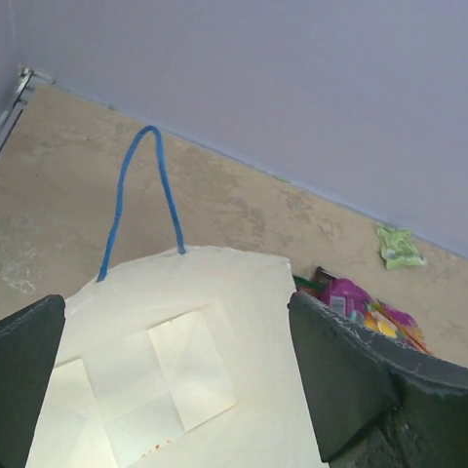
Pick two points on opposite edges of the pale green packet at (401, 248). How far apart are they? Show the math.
Actual size ≈ 7.8 cm
Opposite edges: (398, 229), (404, 266)
Size in pixels = √((404 − 398)² + (266 − 229)²) = 37 px
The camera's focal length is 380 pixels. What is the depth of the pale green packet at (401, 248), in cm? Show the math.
Depth = focal length × actual size ÷ size in pixels = 380 × 7.8 ÷ 37 = 80.1 cm
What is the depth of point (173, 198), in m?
0.63
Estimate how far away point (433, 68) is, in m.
0.48
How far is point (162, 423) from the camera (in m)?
0.51
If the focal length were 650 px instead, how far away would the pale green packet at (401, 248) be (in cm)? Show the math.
Depth = focal length × actual size ÷ size in pixels = 650 × 7.8 ÷ 37 = 137.0 cm
